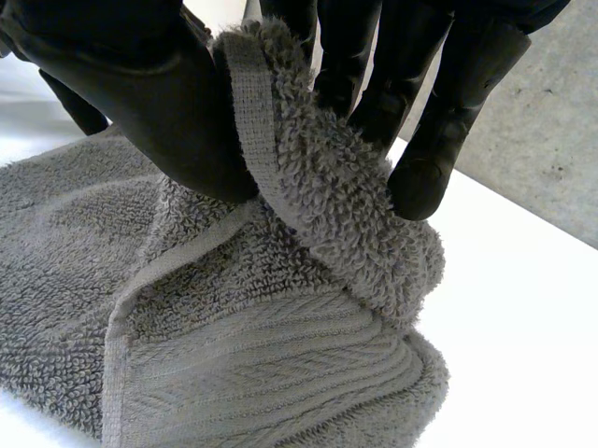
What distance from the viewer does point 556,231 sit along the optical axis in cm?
55.0

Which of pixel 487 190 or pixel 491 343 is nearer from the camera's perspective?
pixel 491 343

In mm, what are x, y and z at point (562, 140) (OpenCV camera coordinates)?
(397, -120, 541)

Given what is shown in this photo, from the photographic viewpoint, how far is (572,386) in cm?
34.6

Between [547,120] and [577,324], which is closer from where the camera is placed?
[577,324]

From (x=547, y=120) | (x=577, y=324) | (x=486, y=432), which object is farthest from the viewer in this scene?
(x=547, y=120)

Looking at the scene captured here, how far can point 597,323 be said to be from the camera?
406mm

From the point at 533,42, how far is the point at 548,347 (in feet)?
1.442

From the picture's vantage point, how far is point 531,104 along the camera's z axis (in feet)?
1.831

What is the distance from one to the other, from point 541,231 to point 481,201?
0.093 m

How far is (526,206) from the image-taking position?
1.933 feet

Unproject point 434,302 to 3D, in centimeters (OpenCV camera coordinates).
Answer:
(14.5, 8.6, 38.6)

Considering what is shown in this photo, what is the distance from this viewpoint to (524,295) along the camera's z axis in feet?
1.386

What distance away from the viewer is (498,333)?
1.233 ft

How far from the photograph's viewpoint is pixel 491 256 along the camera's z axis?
1.530 feet

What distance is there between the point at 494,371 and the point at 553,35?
1.584ft

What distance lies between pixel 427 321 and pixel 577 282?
0.244m

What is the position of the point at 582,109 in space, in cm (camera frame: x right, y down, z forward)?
(40.8, -15.8, 51.8)

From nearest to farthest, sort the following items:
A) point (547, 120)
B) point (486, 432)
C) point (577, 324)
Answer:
point (486, 432), point (577, 324), point (547, 120)

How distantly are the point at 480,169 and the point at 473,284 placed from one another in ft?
0.938

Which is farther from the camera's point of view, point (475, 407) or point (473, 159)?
point (473, 159)

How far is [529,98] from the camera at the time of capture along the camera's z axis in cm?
55.9
